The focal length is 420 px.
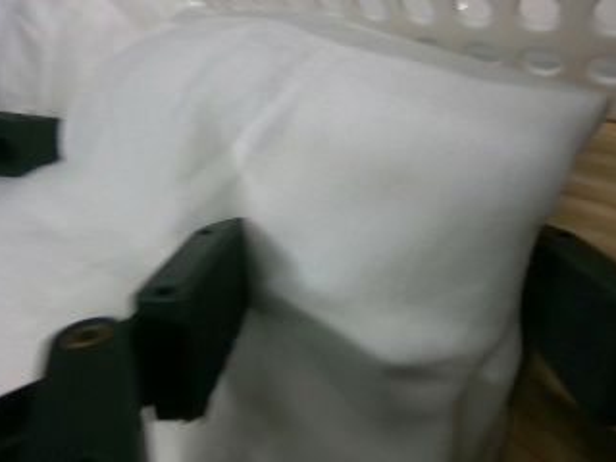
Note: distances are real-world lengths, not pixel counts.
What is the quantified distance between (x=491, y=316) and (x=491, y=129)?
0.115ft

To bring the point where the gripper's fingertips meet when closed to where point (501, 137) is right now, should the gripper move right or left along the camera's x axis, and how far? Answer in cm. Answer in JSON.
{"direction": "right", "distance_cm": 1.9}

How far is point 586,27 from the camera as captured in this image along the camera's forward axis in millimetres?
83

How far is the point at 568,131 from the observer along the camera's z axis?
73 mm

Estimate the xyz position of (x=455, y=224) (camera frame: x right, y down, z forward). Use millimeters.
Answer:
(27, -1, 76)

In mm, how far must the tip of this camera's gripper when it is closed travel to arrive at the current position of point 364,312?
32

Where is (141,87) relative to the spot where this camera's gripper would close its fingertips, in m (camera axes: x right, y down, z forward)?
(-0.069, -0.054, 0.024)

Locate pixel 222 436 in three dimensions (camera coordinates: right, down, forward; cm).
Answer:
(-1.8, 4.5, 9.2)

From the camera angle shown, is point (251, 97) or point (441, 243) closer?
point (441, 243)

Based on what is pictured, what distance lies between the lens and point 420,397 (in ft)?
0.26

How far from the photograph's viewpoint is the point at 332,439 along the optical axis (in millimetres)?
84

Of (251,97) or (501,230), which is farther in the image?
(251,97)

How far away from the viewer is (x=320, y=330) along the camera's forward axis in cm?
8.6

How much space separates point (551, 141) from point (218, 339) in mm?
71

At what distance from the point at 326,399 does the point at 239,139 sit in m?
0.06

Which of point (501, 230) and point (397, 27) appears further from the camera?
point (397, 27)

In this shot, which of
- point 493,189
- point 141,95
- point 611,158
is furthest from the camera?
point 141,95

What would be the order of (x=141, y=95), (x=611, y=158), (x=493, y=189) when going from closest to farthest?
1. (x=493, y=189)
2. (x=611, y=158)
3. (x=141, y=95)

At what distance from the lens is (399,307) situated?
7.9 centimetres

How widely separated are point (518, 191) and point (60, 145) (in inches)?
6.51

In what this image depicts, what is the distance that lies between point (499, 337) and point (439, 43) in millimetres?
72

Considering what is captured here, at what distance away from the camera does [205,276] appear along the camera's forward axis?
0.245ft

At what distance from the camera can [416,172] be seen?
0.08 m

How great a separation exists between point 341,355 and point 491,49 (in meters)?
0.09

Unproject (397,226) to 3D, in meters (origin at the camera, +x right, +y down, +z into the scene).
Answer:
(0.018, -0.001, 0.081)

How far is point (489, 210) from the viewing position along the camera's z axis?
0.243 feet

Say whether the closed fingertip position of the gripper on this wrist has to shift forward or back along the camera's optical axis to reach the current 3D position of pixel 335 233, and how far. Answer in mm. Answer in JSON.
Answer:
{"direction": "back", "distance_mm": 24}
